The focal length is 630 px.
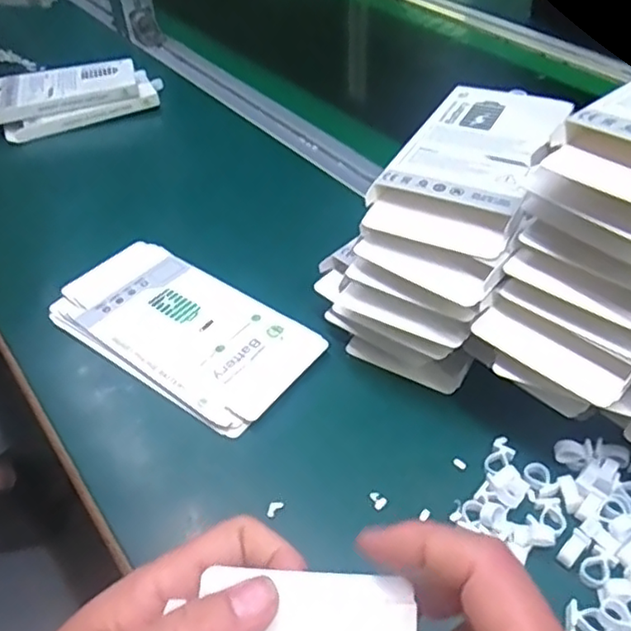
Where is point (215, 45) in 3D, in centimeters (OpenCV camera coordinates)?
(-16.5, -44.7, 104.1)

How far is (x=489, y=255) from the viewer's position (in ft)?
1.039

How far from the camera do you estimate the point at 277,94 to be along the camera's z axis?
109.6cm

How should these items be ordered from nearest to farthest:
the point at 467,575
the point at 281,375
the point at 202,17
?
1. the point at 467,575
2. the point at 281,375
3. the point at 202,17

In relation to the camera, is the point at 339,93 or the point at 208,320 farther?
the point at 339,93

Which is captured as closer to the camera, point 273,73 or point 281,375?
point 281,375

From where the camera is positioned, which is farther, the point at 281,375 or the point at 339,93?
the point at 339,93

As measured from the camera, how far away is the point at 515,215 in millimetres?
315

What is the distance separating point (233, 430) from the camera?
14.47 inches

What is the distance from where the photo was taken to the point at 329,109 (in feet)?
3.591

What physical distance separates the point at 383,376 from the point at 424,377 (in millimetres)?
26

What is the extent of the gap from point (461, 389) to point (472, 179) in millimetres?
127

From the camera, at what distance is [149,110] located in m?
0.642

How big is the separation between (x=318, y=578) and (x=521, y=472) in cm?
16.0

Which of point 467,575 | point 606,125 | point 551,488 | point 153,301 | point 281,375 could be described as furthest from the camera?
point 153,301

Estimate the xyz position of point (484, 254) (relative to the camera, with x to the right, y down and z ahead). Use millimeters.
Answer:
(85, -31, 317)

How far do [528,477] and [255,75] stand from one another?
0.924m

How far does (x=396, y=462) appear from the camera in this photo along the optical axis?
35.5 cm

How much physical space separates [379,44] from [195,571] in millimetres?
951

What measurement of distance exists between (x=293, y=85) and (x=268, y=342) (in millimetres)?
793

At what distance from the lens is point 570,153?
0.919 ft

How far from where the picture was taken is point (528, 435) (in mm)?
351

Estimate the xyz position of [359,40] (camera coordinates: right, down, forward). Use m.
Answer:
(0.071, -0.441, 1.004)
